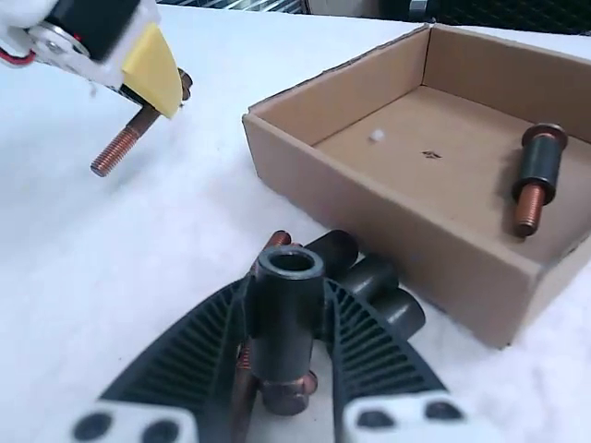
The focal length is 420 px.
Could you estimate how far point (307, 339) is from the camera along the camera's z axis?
11.9 centimetres

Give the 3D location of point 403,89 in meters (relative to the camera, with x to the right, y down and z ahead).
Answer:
(0.063, -0.086, 0.269)

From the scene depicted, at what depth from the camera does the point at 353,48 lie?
35.3 centimetres

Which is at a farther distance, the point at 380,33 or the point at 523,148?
the point at 380,33

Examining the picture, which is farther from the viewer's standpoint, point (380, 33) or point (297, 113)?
point (380, 33)

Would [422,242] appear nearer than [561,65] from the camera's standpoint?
Yes

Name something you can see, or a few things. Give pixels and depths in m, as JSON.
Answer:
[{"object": "black sleeve", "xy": [288, 346], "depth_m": 0.117}, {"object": "box", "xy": [369, 217], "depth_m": 0.168}]

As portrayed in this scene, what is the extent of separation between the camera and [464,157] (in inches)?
8.80

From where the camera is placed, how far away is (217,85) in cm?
33.7

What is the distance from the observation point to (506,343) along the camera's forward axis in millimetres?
146

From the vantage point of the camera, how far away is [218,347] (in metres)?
0.10

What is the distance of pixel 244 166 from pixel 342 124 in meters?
0.06

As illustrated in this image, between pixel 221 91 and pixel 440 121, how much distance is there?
6.76 inches

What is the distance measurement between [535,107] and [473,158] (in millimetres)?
51

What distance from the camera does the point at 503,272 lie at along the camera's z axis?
0.424 feet

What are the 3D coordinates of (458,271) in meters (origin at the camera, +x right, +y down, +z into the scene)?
(0.053, 0.017, 0.144)

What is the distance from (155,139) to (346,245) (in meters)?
0.18

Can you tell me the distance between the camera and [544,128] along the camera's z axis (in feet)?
0.68
